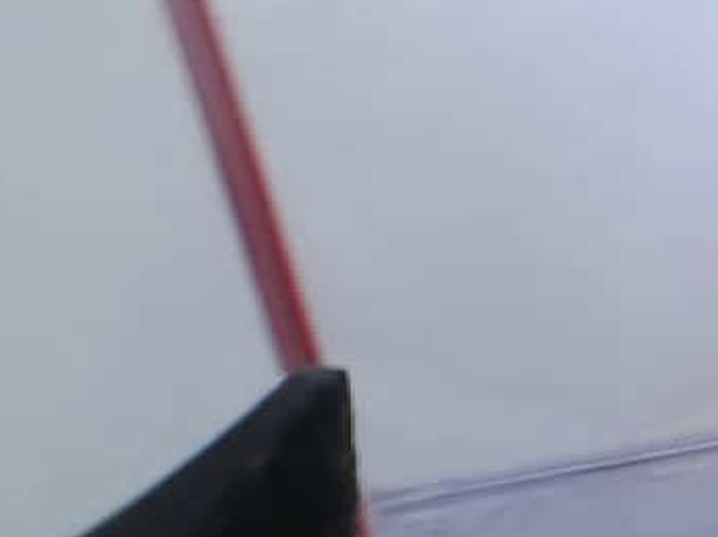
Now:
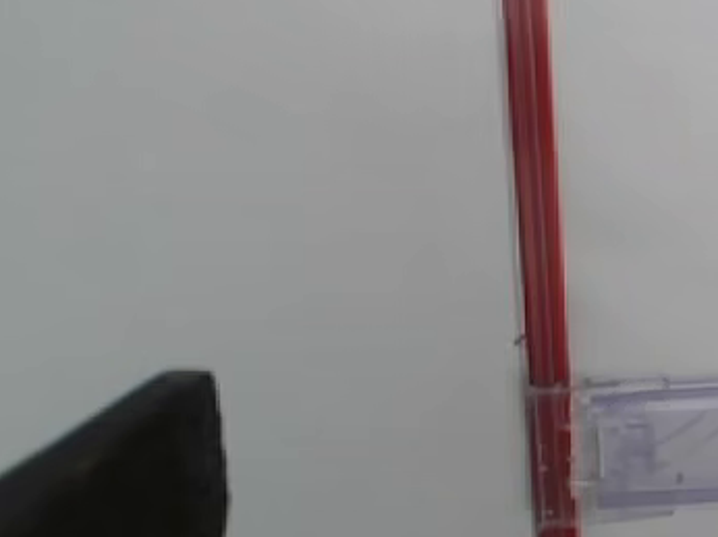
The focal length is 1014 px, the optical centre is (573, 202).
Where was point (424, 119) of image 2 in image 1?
[170, 266]
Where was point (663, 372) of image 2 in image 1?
[450, 475]
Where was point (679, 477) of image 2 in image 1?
out of view
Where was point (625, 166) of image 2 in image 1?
[372, 283]
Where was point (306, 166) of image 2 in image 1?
[67, 327]
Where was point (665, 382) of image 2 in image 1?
[454, 485]
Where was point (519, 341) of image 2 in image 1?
hidden
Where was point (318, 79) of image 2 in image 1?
[62, 244]
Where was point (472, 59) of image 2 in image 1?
[203, 203]
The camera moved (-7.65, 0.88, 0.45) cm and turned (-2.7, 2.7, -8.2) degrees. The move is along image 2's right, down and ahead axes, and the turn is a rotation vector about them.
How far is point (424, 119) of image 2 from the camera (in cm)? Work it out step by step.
Same point in image 1: (170, 266)
Lens distortion: small
Corrected for the turn = (170, 266) rotated by (2.7, -2.7, 8.2) degrees = (112, 156)
Disparity in x = 112 - 424 = -312 px
Pixels from centre = 112 - 573 = -461 px
Depth = (focal length * move right - pixels from centre * move ahead) / disparity = (1014 * (-7.65) - (-461) * 0.45) / (-312) = (-7757.1 - (-207.45)) / (-312) = -7549.65 / (-312) = 24.2 cm
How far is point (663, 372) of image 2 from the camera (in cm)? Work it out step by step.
Same point in image 1: (450, 475)
Lens distortion: small
Corrected for the turn = (450, 475) rotated by (2.7, -2.7, 8.2) degrees = (369, 403)
Disparity in x = 369 - 663 = -294 px
Pixels from centre = 369 - 573 = -204 px
Depth = (focal length * move right - pixels from centre * move ahead) / disparity = (1014 * (-7.65) - (-204) * 0.45) / (-294) = (-7757.1 - (-91.8)) / (-294) = -7665.3 / (-294) = 26.1 cm
